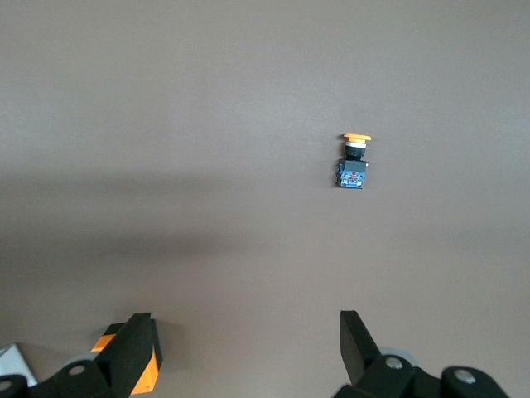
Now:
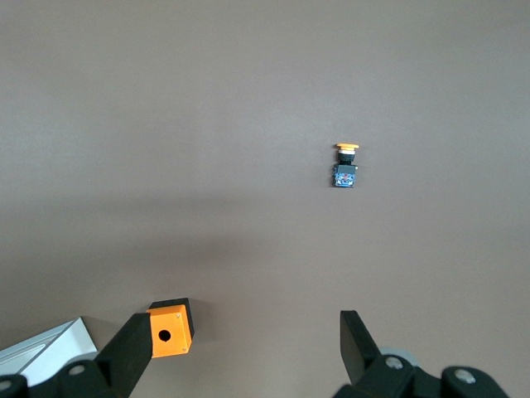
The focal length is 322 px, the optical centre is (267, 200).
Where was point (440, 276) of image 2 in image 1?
[457, 295]
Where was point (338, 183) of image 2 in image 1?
[344, 183]
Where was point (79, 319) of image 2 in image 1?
[13, 347]
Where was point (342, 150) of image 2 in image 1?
[350, 142]
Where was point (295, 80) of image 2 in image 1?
[294, 51]
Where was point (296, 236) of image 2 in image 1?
[289, 246]
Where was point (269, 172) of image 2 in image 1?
[259, 166]
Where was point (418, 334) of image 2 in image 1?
[427, 361]
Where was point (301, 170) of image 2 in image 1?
[298, 165]
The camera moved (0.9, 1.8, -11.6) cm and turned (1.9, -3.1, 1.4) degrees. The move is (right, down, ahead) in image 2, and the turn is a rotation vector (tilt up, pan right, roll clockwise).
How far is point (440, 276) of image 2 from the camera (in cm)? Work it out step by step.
Match in image 1: (457, 295)
Lens distortion: small
Without the rotation = (457, 295) rotated by (-1.9, 3.1, -1.4) degrees = (486, 305)
Disparity in x = 486 − 440 = 46 px
Pixels from centre = 486 − 267 = 219 px
Depth = (focal length × move right − pixels from centre × move ahead) ÷ disparity = (322 × 0.9 − 219 × (-11.6)) ÷ 46 = (289.8 − (-2540.4)) ÷ 46 = 2830.2 ÷ 46 = 61.5 cm
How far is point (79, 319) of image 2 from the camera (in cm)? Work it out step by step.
Match in image 1: (13, 347)
Lens distortion: small
Without the rotation = (13, 347) rotated by (-1.9, 3.1, -1.4) degrees = (40, 360)
Disparity in y = 360 − 319 = 41 px
Pixels from centre = 360 − 200 = 160 px
Depth = (focal length × move down − pixels from centre × move ahead) ÷ disparity = (322 × 1.8 − 160 × (-11.6)) ÷ 41 = (579.6 − (-1856)) ÷ 41 = 2435.6 ÷ 41 = 59.4 cm
